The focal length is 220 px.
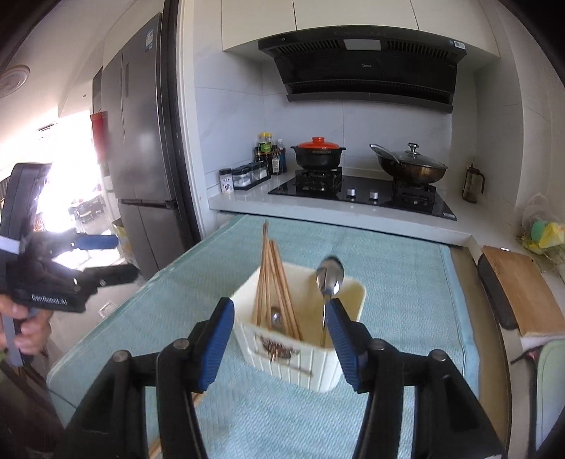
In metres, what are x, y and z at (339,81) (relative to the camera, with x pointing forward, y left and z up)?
(0.803, -0.293, 0.787)

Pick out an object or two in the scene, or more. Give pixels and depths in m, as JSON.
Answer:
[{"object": "spoon", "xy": [330, 275], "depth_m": 0.299}, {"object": "chopsticks", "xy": [270, 279], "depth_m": 0.326}]

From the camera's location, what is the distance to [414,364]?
0.064 metres

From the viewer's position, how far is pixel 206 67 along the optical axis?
0.667m

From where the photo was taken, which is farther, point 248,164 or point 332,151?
point 248,164

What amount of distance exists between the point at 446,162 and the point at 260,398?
127.0 centimetres

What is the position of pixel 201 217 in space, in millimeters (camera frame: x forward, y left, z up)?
(887, 334, 114)

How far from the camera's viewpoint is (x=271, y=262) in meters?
0.331

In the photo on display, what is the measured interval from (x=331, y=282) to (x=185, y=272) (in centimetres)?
40.6

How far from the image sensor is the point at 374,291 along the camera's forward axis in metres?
0.431

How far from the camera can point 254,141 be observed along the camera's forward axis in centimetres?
113.5

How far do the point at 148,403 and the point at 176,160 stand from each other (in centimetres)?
85.1

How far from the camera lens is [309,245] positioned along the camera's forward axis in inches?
24.09

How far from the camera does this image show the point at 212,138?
836 millimetres

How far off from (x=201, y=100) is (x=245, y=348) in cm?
90.7

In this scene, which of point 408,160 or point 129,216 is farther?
point 129,216

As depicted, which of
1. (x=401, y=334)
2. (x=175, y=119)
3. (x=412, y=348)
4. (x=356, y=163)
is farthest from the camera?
(x=356, y=163)

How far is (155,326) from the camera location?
0.377 meters
